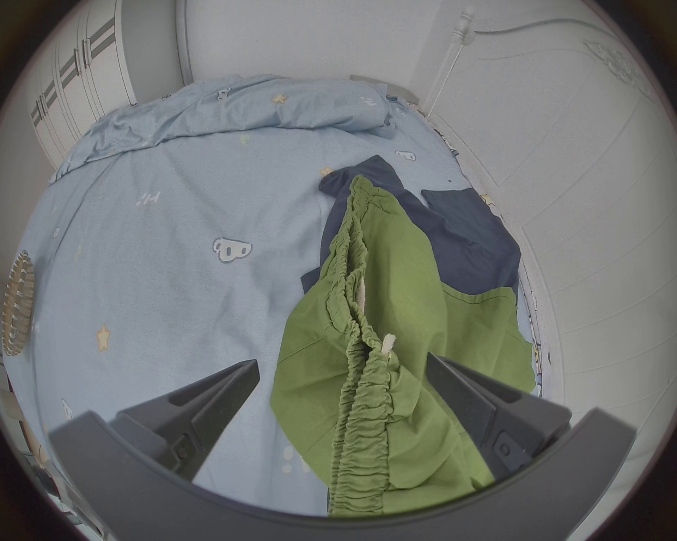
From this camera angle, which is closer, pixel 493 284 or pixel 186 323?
pixel 186 323

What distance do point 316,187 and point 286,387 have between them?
0.271 m

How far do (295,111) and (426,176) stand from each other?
337 mm

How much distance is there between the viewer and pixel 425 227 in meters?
0.265

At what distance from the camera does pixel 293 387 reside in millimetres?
130

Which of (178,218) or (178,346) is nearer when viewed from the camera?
(178,346)

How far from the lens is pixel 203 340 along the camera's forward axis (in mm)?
162

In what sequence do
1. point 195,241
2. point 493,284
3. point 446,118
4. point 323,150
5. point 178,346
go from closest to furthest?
point 178,346, point 195,241, point 493,284, point 323,150, point 446,118

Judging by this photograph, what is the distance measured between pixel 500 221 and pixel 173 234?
642 mm

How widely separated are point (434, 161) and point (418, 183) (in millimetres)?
149

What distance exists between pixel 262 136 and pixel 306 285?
1.182 feet

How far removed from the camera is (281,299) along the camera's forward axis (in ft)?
0.650

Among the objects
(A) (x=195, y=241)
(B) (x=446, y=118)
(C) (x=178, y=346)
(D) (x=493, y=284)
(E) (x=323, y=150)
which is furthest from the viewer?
(B) (x=446, y=118)

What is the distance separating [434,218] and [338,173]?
0.173 meters

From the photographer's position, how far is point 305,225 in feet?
0.797

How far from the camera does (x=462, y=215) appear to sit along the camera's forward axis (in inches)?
12.55

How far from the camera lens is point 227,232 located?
21.9 centimetres

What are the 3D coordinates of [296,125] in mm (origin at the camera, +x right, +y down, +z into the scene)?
(-96, -339, 350)

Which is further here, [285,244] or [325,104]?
[325,104]

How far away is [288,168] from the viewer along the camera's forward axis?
288 mm

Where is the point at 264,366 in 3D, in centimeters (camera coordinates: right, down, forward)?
(-7.4, 9.7, 16.6)

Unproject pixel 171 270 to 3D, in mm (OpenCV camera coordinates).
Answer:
(-211, 0, 183)

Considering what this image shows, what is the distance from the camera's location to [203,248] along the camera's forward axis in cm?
20.4
